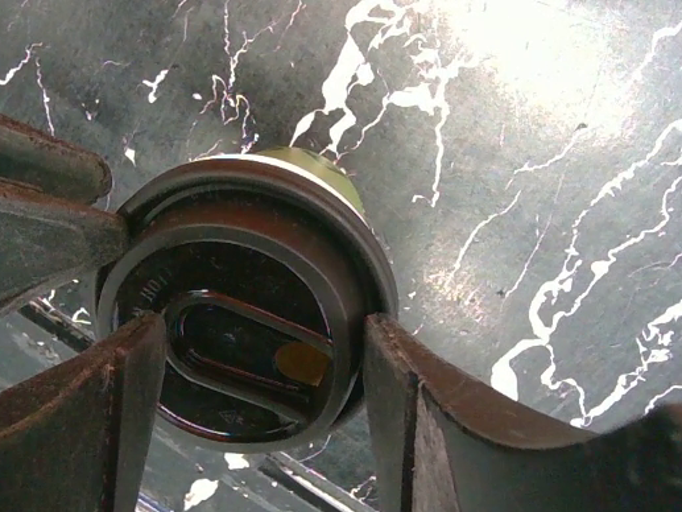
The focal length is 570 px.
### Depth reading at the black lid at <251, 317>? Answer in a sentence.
The image puts the black lid at <251, 317> at a depth of 14.4 centimetres.

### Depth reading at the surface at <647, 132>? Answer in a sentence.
The image puts the surface at <647, 132> at a depth of 24.5 centimetres.

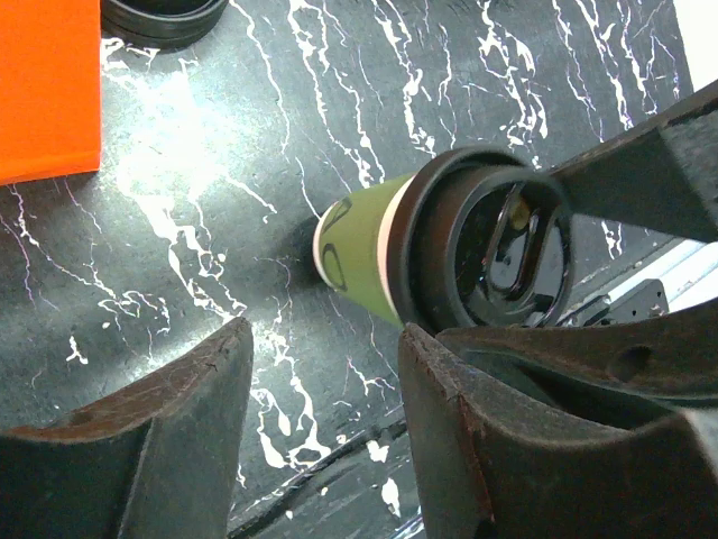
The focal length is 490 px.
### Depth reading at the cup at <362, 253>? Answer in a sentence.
The image puts the cup at <362, 253> at a depth of 20.5 centimetres.

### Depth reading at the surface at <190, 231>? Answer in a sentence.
The image puts the surface at <190, 231> at a depth of 27.1 centimetres.

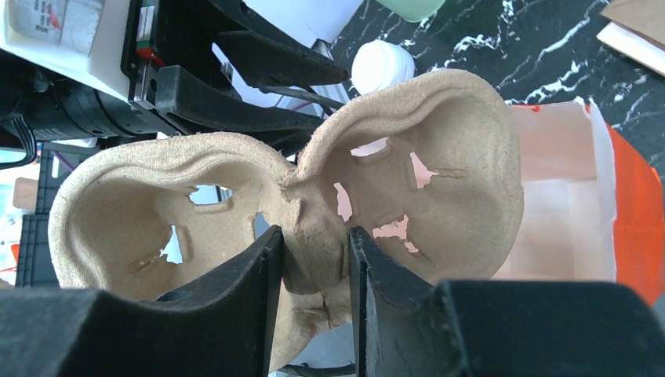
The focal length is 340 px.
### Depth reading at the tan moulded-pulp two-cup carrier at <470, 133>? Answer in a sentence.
The image puts the tan moulded-pulp two-cup carrier at <470, 133> at a depth of 15.2 centimetres.

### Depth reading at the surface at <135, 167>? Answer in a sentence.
The image puts the surface at <135, 167> at a depth of 13.3 centimetres.

